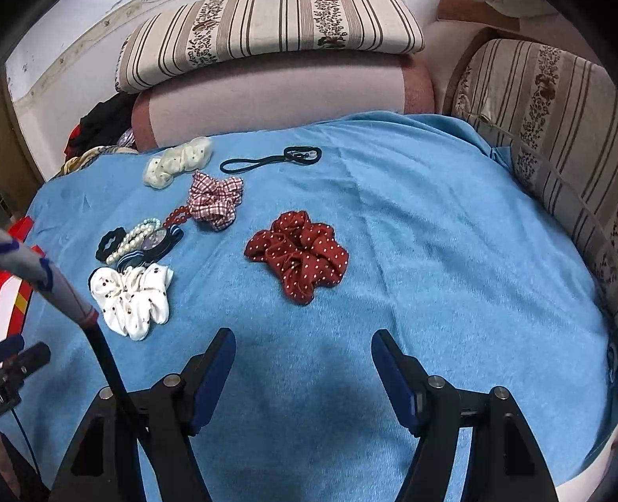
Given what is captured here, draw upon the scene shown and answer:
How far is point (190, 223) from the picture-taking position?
10.62 inches

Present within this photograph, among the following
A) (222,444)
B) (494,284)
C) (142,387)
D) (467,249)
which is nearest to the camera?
(222,444)

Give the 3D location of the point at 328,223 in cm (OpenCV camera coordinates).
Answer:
(2.1, -2.9, 25.4)

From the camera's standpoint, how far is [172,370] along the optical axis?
155 mm

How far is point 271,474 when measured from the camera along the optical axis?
4.11 inches

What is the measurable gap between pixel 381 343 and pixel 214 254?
190mm

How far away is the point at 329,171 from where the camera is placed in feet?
1.051

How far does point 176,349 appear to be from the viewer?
168mm

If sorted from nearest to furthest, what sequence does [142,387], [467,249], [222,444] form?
1. [222,444]
2. [142,387]
3. [467,249]

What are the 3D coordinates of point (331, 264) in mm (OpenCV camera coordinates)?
(19, 11, 196)

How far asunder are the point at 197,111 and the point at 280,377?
1.905ft

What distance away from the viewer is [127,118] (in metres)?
0.505

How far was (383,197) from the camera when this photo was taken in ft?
0.866

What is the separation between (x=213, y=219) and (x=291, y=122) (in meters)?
0.383

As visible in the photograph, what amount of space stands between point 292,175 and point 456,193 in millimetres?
229

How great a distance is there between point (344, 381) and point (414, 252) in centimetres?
13.7

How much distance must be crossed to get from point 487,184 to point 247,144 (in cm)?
42.7

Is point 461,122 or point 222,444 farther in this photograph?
point 461,122

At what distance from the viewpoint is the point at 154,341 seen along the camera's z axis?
171mm

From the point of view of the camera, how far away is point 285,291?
0.188 metres

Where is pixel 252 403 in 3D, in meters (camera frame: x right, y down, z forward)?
(-0.039, 0.106, 0.141)

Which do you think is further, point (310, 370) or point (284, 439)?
point (310, 370)

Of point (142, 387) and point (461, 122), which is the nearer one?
point (142, 387)
